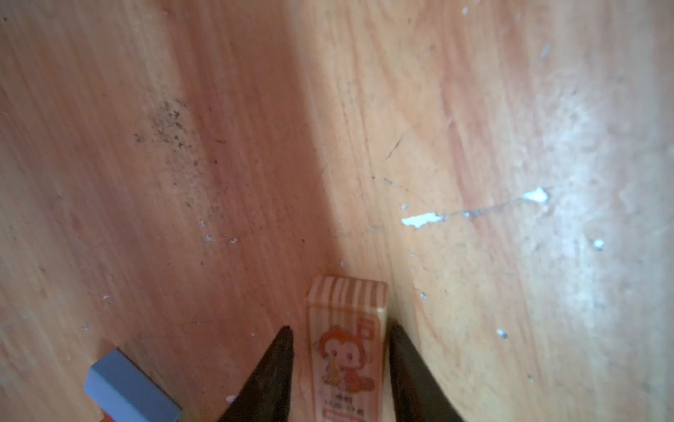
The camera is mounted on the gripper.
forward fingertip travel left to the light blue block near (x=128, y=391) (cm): 1.7
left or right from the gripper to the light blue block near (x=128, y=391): left
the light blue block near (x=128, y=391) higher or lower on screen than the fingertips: lower
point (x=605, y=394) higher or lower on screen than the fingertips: lower
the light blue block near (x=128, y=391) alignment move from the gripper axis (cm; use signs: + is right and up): -12.9, -7.0
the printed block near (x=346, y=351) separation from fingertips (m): 0.014
